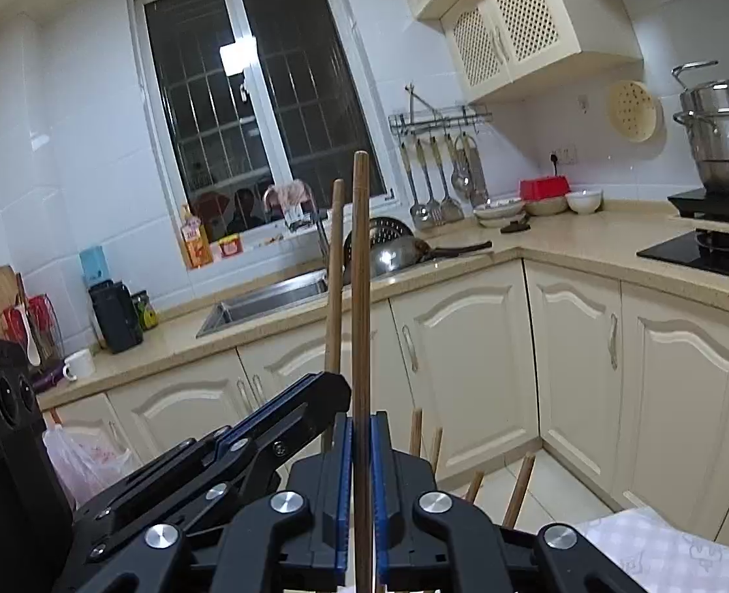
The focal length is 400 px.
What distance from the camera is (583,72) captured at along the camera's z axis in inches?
43.29

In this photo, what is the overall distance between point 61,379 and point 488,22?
1.937 meters

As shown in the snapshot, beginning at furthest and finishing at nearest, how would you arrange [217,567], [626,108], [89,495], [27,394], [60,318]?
[60,318]
[626,108]
[89,495]
[27,394]
[217,567]

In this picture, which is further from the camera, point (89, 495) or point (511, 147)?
point (511, 147)

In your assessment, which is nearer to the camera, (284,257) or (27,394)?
(27,394)

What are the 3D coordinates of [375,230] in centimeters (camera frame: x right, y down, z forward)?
(3.8, -22.6, 137.6)

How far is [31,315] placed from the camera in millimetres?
999

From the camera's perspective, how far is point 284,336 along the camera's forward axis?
104.4cm

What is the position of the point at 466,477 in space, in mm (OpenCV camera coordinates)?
(359, 625, 1272)

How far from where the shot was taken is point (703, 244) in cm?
67.5

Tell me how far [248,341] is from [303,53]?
4.147 ft

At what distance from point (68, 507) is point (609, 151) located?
5.516ft

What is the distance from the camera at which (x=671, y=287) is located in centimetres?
61.0

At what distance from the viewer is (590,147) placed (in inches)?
53.19

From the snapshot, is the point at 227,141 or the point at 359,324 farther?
the point at 227,141

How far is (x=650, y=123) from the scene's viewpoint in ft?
3.230

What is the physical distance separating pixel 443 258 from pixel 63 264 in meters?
1.380

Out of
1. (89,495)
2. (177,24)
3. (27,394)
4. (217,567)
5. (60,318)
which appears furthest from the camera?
(177,24)

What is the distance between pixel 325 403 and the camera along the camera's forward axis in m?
0.145

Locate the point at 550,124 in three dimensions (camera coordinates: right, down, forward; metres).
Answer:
(0.813, -0.767, 1.527)

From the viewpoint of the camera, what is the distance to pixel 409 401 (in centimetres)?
115.7

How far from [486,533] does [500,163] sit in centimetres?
183.4

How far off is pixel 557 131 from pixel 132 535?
1865mm
